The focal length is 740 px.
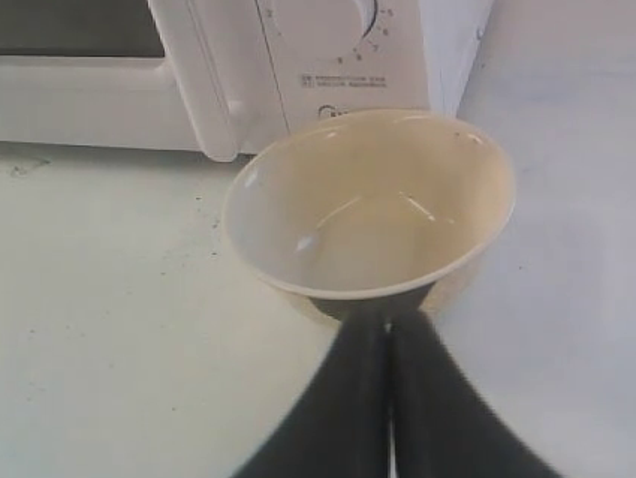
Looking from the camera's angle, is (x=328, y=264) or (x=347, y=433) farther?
(x=328, y=264)

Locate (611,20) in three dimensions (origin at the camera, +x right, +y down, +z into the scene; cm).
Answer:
(21.9, -16.3, 52.7)

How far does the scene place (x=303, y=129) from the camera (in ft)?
1.173

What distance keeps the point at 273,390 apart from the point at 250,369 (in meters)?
0.016

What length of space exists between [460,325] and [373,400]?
0.243m

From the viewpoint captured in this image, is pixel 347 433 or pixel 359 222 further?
pixel 359 222

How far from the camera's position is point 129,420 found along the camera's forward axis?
0.320 m

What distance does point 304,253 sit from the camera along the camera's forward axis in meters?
0.364

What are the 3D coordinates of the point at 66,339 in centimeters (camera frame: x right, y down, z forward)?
(-11.7, 4.6, 36.3)

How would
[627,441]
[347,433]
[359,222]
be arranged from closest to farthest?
[347,433], [627,441], [359,222]

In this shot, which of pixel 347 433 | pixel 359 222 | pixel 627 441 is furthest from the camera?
pixel 359 222

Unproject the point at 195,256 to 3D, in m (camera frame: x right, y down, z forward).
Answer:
(-0.064, 0.009, 0.394)

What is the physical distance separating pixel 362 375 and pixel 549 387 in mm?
220

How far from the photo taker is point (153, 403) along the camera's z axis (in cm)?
32.4

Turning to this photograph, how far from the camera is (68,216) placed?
44.2cm

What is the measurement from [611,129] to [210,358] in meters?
0.262

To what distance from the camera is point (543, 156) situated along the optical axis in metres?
0.411

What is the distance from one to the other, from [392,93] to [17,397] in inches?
8.54

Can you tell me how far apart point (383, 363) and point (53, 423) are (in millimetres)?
263

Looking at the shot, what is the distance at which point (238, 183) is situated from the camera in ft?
1.095

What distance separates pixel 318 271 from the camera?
1.174ft

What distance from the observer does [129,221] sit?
1.406ft
